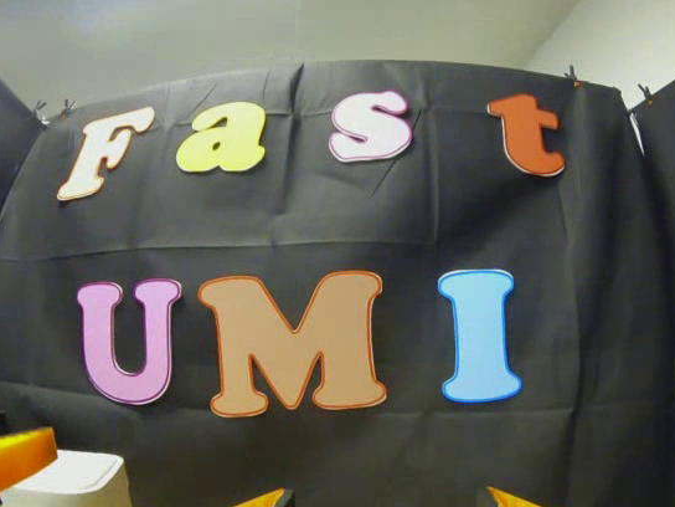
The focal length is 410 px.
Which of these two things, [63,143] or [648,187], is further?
[63,143]

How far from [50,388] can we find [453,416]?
914mm

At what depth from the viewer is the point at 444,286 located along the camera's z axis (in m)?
0.78

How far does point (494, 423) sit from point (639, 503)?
1.445ft

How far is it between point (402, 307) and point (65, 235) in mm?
886

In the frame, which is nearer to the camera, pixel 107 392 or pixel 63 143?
pixel 107 392

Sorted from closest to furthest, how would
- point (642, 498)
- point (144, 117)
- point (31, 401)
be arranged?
point (642, 498) < point (31, 401) < point (144, 117)

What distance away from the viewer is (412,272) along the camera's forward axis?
2.601 feet

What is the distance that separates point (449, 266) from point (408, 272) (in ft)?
0.27

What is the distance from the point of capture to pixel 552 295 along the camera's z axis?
0.74 m

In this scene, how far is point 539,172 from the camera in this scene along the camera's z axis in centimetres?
86.7

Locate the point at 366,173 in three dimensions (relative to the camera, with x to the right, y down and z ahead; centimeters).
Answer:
(6.1, -20.5, 89.9)

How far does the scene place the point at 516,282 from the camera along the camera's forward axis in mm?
764

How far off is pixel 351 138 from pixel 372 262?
0.37m

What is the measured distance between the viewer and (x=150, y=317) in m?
0.82

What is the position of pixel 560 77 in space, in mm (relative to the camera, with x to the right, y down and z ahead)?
(641, -666, 1030)

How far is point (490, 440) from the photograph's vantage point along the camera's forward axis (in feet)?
2.12

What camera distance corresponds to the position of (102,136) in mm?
1083

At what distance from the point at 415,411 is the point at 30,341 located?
3.065 ft

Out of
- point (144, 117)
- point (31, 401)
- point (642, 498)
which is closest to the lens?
point (642, 498)

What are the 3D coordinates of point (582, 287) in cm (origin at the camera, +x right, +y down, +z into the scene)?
(49.9, 5.5, 73.2)

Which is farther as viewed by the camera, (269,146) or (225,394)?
(269,146)

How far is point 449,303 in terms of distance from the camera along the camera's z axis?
762 mm
